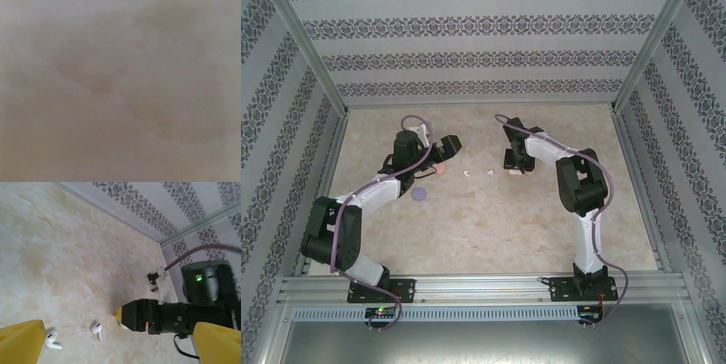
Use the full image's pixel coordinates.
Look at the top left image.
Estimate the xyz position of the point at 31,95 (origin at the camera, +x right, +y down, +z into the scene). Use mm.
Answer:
(-27, 2, 90)

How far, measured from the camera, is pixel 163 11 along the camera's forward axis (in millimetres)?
88

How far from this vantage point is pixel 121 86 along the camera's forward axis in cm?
9.1

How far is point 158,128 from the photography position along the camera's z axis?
0.093 metres

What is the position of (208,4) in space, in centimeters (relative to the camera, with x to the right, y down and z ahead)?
(2.5, -2.4, 8.8)

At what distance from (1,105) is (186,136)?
58 mm

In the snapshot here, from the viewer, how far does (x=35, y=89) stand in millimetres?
90

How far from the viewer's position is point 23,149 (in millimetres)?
92

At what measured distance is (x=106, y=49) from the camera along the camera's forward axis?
0.292ft

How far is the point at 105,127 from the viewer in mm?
92

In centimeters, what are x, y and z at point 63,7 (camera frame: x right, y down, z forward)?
(-1.7, -2.4, 8.7)

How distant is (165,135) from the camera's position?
0.093m

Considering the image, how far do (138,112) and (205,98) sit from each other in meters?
0.020

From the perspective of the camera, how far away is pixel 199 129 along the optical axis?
9.3cm

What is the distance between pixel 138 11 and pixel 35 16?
30 millimetres

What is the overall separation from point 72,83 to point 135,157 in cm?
3.0

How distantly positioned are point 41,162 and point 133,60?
4.3 cm
